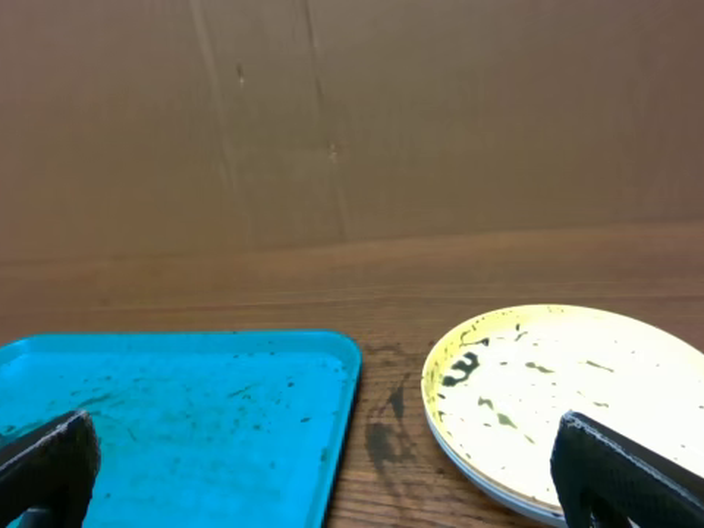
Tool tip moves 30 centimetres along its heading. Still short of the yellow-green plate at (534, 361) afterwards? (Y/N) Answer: N.
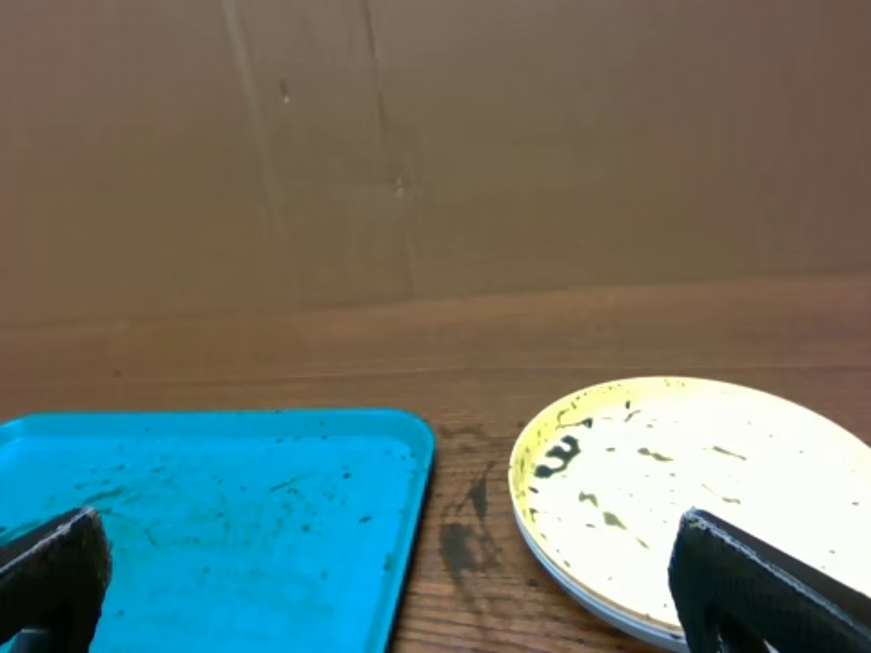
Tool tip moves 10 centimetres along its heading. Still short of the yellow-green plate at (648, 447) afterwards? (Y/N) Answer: Y.
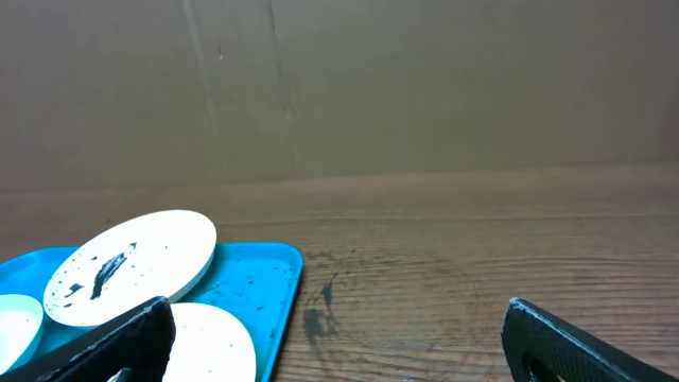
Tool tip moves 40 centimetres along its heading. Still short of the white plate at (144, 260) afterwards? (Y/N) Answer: N.
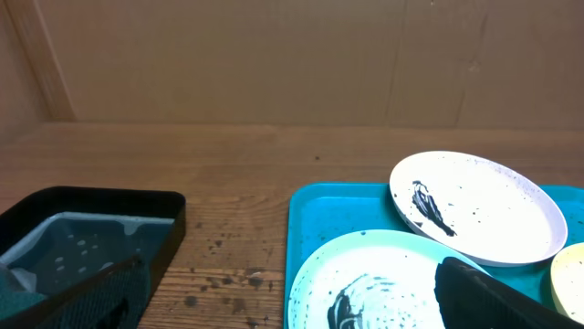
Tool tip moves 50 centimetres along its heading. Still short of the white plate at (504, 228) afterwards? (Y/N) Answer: N.
